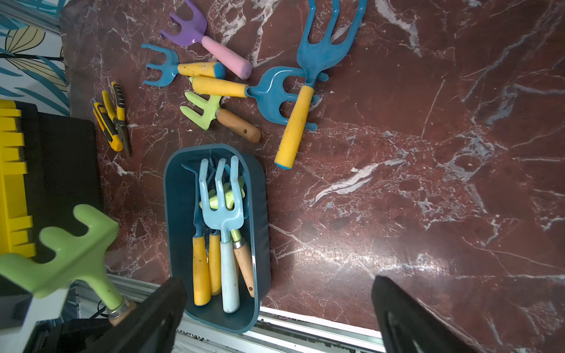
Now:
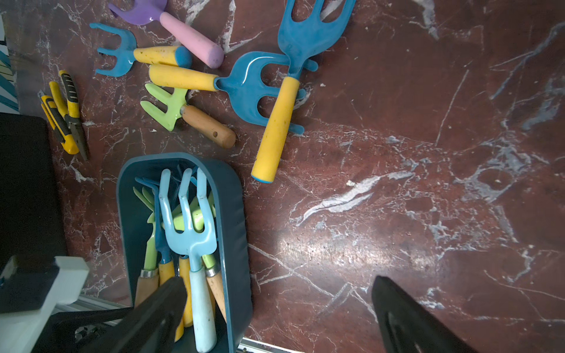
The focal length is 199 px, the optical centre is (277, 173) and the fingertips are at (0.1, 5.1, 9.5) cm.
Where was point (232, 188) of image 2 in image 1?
[258, 174]
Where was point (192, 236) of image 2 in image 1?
[224, 213]
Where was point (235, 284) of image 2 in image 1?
[258, 255]
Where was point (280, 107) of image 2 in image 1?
[298, 109]
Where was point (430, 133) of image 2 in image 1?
[416, 129]
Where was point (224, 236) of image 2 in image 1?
[253, 211]
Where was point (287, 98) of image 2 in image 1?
[304, 102]
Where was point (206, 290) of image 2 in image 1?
[233, 259]
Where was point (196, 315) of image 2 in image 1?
[224, 280]
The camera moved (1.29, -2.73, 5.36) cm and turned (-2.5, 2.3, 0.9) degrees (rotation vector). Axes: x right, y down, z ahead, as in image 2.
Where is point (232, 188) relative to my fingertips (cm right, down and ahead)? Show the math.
In image 1: (258, 174)
Lens distortion: small
Corrected for the turn = (258, 174) rotated by (2.5, -2.3, -0.9) degrees = (250, 166)
Disparity in y = 166 - 188 = -22 px
Pixels from centre = 166 - 173 = -7 px
Depth = (focal length · move down - pixels from centre · move ahead) / disparity = (199 · (-2.73) - (-7) · 5.36) / (-22) = (-543.27 - (-37.52)) / (-22) = -505.75 / (-22) = 23.0 cm
Right of the camera = (x - centre x) · depth / focal length = (232 - 277) · 23.0 / 199 = -5.2 cm
Down from the camera = (y - centre y) · depth / focal length = (188 - 173) · 23.0 / 199 = 1.7 cm
Offset = (right, down, depth) - fingertips = (-5.2, 1.7, 23.0) - (0.1, 5.1, 9.5) = (-5.3, -3.4, 13.5) cm
Between the fingers? no
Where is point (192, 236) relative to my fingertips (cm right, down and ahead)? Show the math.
In image 1: (224, 213)
Lens distortion: small
Corrected for the turn = (224, 213) rotated by (2.5, -2.3, -0.9) degrees = (216, 205)
Disparity in y = 205 - 236 = -31 px
Pixels from centre = 205 - 173 = 32 px
Depth = (focal length · move down - pixels from centre · move ahead) / disparity = (199 · (-2.73) - 32 · 5.36) / (-31) = (-543.27 - 171.52) / (-31) = -714.79 / (-31) = 23.1 cm
Right of the camera ≈ -9.9 cm
Down from the camera ≈ 6.8 cm
Offset = (right, down, depth) - fingertips = (-9.9, 6.8, 23.1) - (0.1, 5.1, 9.5) = (-10.0, 1.7, 13.6) cm
Between the fingers? no
